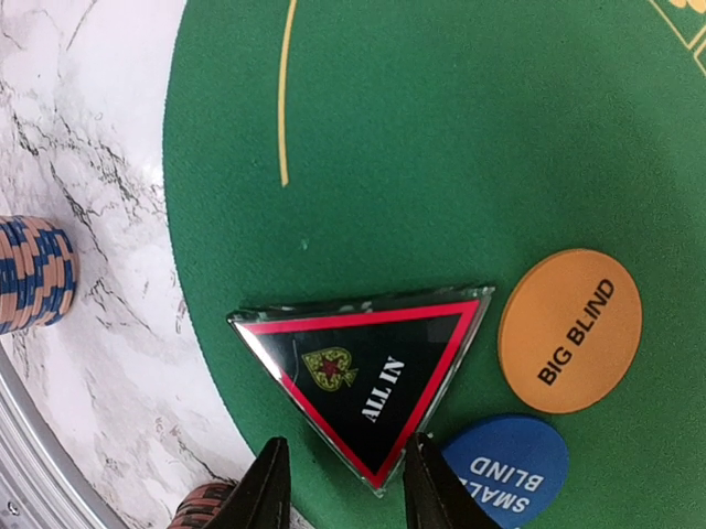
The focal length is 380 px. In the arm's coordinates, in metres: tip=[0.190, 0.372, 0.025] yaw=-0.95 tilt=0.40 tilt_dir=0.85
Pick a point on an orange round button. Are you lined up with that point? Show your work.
Orange round button: at (571, 316)
Going straight down, the gripper lands at: (349, 449)
Offset right in the image ≈ 0.062 m
Offset up in the image ≈ 0.035 m
Image right, in the arm's axes = (cos(yaw), sin(yaw)) = (cos(-0.95), sin(-0.95)) = (0.582, -0.813)
Image up, in the arm's axes = (-sin(yaw), cos(yaw)) = (0.813, 0.582)
Move = offset right × image right + offset up × image up = 0.062 × (0.582, -0.813) + 0.035 × (0.813, 0.582) = (0.065, -0.030) m
Target = tip + move = (0.190, 0.372) + (0.065, -0.030) = (0.255, 0.342) m
Length of the move = √(0.065² + (-0.030)²) = 0.072 m
Lined up (within 0.02 m)? 0.072 ≥ 0.02, so no
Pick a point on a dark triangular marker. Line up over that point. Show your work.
Dark triangular marker: at (366, 366)
Going straight down, the gripper lands at: (349, 449)
Offset right in the image ≈ 0.004 m
Offset up in the image ≈ 0.025 m
Image right, in the arm's axes = (cos(yaw), sin(yaw)) = (cos(-0.95), sin(-0.95)) = (0.582, -0.813)
Image up, in the arm's axes = (-sin(yaw), cos(yaw)) = (0.813, 0.582)
Move = offset right × image right + offset up × image up = 0.004 × (0.582, -0.813) + 0.025 × (0.813, 0.582) = (0.023, 0.011) m
Target = tip + move = (0.190, 0.372) + (0.023, 0.011) = (0.213, 0.383) m
Length of the move = √(0.023² + 0.011²) = 0.025 m
Lined up before moving (within 0.02 m)? 0.025 ≥ 0.02, so no
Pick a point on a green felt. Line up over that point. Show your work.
Green felt: at (477, 138)
Going straight down, the gripper lands at: (349, 449)
Offset right in the image ≈ 0.036 m
Offset up in the image ≈ 0.084 m
Image right, in the arm's axes = (cos(yaw), sin(yaw)) = (cos(-0.95), sin(-0.95)) = (0.582, -0.813)
Image up, in the arm's axes = (-sin(yaw), cos(yaw)) = (0.813, 0.582)
Move = offset right × image right + offset up × image up = 0.036 × (0.582, -0.813) + 0.084 × (0.813, 0.582) = (0.089, 0.020) m
Target = tip + move = (0.190, 0.372) + (0.089, 0.020) = (0.279, 0.392) m
Length of the move = √(0.089² + 0.020²) = 0.091 m
Lined up before moving (within 0.02 m)? 0.091 ≥ 0.02, so no
